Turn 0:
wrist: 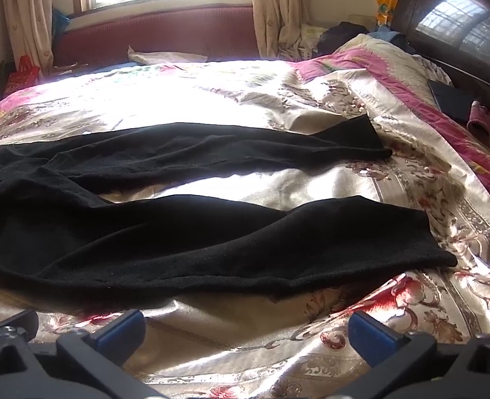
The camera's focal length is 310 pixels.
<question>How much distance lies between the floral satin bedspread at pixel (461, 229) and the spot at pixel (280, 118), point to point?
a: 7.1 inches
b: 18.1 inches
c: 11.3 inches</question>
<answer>b</answer>
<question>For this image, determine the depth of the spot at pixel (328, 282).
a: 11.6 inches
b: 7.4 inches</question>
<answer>a</answer>
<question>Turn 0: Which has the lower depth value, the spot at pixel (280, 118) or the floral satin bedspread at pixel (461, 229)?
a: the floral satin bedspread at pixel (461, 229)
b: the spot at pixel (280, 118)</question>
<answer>a</answer>
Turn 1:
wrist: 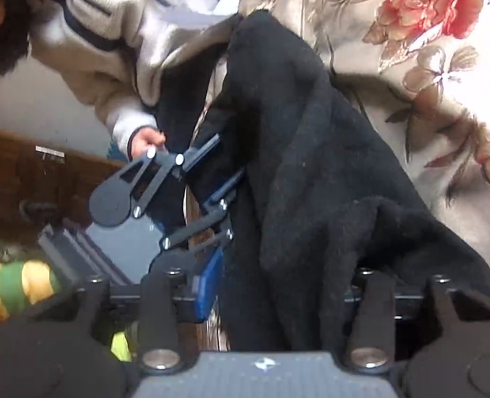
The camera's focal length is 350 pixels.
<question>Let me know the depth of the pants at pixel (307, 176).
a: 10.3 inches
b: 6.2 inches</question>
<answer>b</answer>
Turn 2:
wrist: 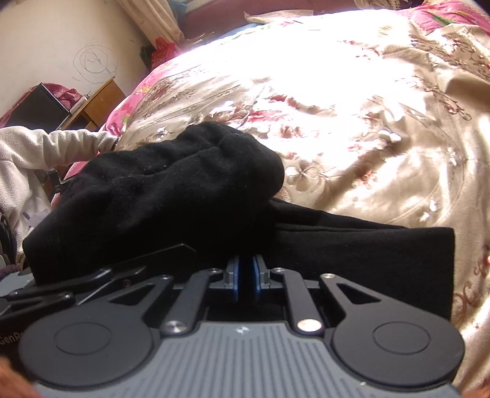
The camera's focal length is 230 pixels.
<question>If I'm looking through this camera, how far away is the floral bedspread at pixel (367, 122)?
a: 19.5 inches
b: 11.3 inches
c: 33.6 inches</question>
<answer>b</answer>
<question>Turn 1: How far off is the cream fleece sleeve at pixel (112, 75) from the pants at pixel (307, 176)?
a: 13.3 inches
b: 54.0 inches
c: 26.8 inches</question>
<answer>c</answer>
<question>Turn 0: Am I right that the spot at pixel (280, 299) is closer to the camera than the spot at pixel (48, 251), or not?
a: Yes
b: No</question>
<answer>a</answer>
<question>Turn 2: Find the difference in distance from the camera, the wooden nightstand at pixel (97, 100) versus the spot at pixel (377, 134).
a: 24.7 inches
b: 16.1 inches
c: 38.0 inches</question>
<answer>c</answer>
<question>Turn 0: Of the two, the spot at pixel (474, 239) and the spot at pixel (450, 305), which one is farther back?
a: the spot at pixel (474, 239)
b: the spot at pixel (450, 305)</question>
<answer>a</answer>
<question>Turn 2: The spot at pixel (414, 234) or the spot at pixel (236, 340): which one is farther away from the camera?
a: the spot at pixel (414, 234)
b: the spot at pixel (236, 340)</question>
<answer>a</answer>
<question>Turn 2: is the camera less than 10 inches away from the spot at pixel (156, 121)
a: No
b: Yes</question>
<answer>a</answer>
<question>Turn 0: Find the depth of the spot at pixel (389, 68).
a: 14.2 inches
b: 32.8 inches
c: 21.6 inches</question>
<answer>b</answer>
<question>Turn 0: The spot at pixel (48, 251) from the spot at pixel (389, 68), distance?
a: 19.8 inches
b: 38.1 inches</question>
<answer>b</answer>
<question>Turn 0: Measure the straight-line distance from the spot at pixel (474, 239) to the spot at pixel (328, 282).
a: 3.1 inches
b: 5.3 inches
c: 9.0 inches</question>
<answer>c</answer>
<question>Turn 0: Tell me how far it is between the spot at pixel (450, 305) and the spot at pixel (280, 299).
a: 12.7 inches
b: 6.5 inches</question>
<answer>b</answer>
